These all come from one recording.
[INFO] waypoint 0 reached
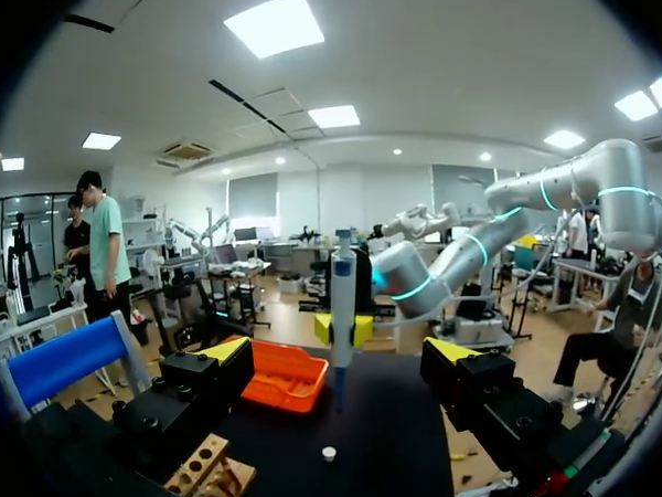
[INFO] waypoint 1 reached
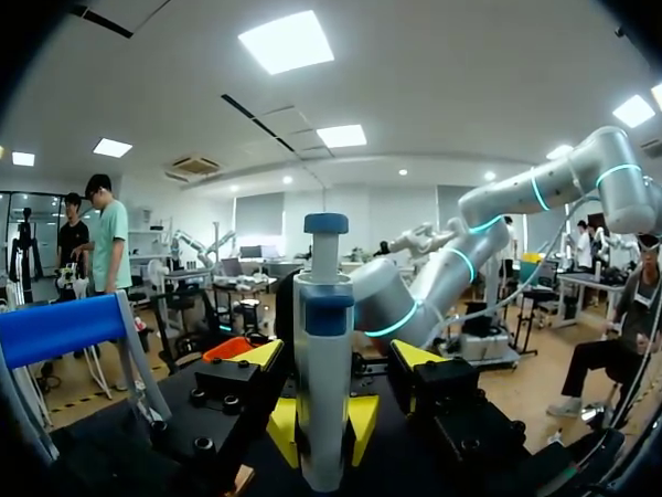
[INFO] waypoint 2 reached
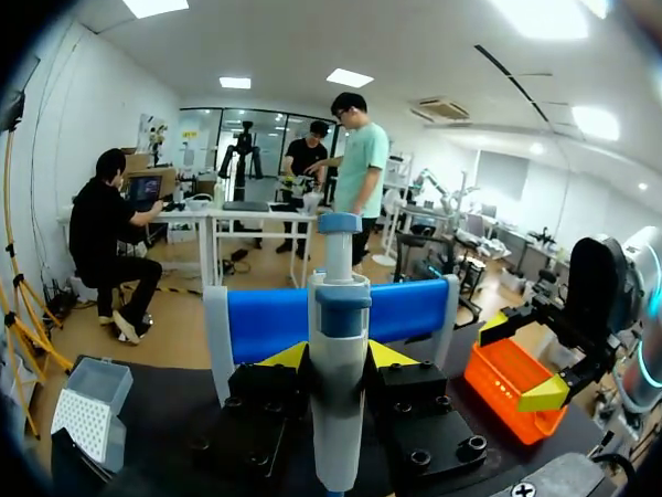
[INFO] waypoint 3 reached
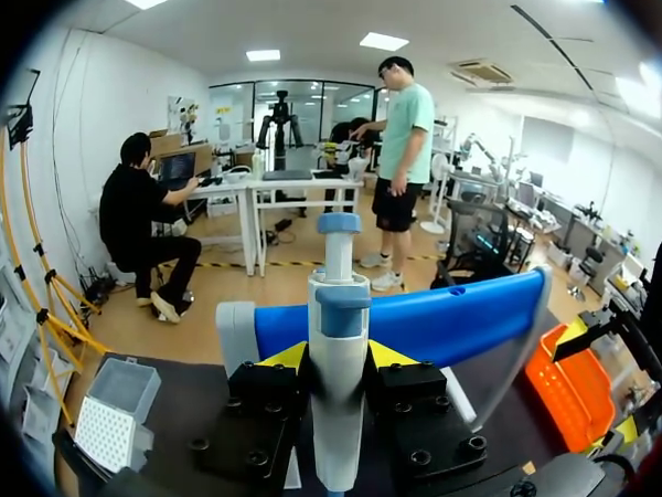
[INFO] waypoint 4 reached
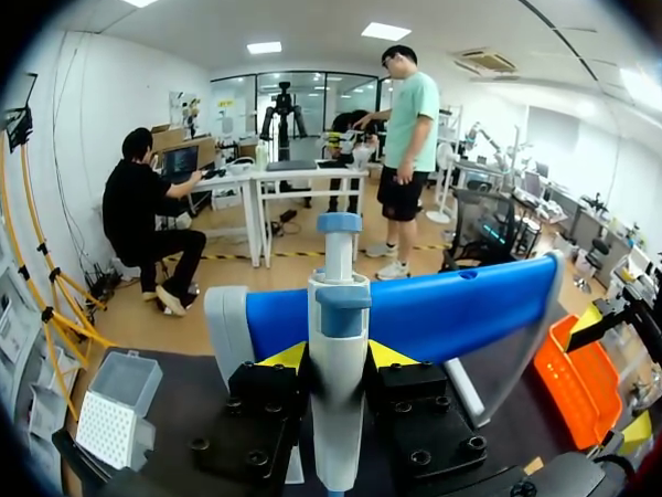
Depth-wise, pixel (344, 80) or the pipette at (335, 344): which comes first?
The pipette at (335, 344)
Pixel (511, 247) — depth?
1.04 meters
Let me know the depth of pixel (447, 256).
1.04 meters
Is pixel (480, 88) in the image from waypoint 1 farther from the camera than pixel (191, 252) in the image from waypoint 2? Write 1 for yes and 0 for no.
0
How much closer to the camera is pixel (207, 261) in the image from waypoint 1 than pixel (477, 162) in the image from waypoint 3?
0.88 meters
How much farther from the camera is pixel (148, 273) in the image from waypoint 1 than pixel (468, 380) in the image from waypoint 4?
1.95 meters
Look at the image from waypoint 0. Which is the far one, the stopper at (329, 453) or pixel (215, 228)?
Pixel (215, 228)
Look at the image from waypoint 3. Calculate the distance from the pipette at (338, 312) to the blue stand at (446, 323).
0.10 meters
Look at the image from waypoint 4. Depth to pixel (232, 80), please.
4.03 meters
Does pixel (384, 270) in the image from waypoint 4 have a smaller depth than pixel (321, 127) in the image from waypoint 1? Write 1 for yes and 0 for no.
1
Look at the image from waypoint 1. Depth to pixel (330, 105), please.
2.23 meters
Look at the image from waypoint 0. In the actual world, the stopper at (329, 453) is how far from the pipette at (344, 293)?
0.31 meters
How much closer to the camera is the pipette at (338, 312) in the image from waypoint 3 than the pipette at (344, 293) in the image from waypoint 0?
0.14 meters
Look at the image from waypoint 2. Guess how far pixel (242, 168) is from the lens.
2.66 meters
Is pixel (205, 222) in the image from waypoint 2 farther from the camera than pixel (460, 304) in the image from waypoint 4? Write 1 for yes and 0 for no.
1
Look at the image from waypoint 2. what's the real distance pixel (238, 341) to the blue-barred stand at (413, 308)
0.19 meters
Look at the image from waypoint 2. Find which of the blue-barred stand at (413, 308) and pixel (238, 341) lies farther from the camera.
The blue-barred stand at (413, 308)
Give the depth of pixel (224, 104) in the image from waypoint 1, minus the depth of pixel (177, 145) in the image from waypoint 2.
-2.34 meters
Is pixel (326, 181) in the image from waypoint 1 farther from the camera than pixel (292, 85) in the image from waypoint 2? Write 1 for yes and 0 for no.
1
